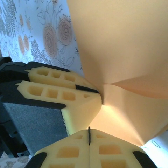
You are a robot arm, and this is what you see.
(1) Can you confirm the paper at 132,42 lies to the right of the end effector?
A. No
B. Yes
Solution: B
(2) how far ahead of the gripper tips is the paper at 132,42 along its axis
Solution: 0.016 m
